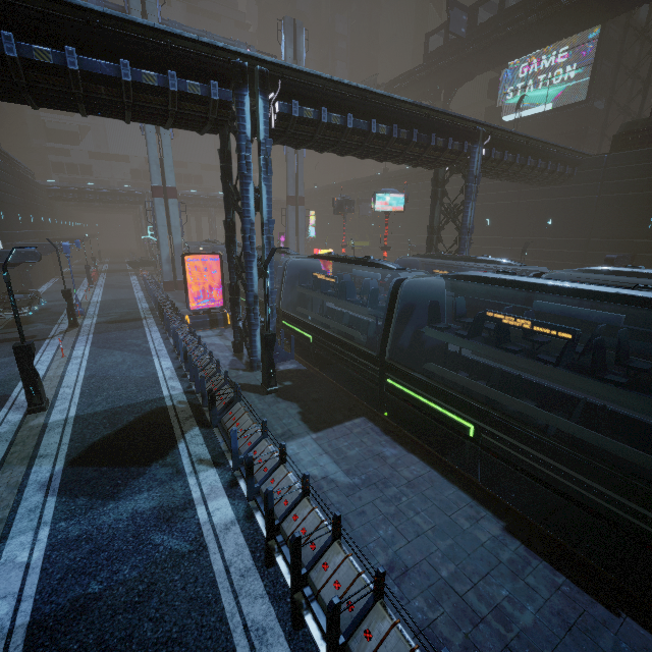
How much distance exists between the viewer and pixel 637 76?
98.3 feet

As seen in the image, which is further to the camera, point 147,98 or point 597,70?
point 597,70

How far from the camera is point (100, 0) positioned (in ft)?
87.6

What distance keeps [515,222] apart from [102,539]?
35.3 m

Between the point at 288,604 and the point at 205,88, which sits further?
the point at 205,88

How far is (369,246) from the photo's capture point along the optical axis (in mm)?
47906

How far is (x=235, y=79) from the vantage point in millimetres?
11758

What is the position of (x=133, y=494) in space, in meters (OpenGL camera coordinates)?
(-4.70, -4.13, -7.98)

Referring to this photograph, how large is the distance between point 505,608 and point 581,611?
4.21 feet

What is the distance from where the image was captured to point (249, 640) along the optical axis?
517cm

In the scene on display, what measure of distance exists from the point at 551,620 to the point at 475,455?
3330 mm

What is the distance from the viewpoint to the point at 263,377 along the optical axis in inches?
509

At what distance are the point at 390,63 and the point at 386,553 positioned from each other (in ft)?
246

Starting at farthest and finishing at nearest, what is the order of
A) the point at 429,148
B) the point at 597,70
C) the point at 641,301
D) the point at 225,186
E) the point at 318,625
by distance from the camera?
the point at 597,70 > the point at 429,148 > the point at 225,186 > the point at 641,301 > the point at 318,625

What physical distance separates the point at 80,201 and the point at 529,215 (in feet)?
195

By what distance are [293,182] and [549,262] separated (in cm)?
2725

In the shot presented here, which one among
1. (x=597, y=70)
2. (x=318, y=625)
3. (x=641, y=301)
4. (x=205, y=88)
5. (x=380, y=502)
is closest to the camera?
(x=318, y=625)

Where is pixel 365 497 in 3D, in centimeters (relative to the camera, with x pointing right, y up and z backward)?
(96, -420, -797)

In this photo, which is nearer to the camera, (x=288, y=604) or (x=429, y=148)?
(x=288, y=604)

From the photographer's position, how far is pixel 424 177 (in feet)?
127

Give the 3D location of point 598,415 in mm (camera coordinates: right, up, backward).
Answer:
(6145, -2010, -7352)

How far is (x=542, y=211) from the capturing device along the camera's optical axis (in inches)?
1110

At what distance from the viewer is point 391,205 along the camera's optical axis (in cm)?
2667
